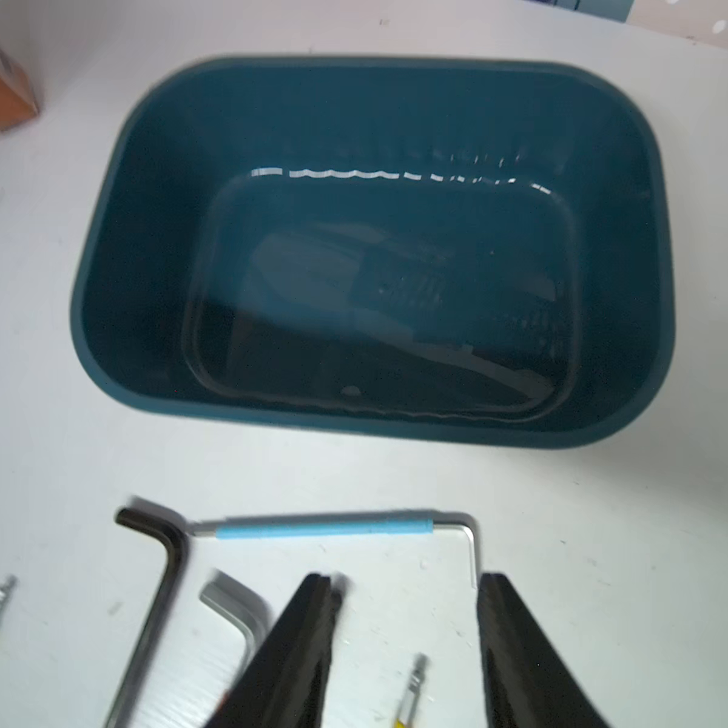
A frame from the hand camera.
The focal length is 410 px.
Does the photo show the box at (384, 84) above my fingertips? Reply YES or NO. YES.
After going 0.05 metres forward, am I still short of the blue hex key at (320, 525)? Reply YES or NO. YES
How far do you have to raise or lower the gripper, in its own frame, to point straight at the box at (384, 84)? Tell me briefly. Move 0.113 metres up.
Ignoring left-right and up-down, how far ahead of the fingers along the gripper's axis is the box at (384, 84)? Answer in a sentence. Along where the gripper points, the separation between its tips and the box at (384, 84) is 0.186 metres.
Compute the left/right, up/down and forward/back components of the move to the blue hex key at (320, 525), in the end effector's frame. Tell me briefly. You'd move 0.041 metres left, 0.074 metres down and 0.087 metres forward.
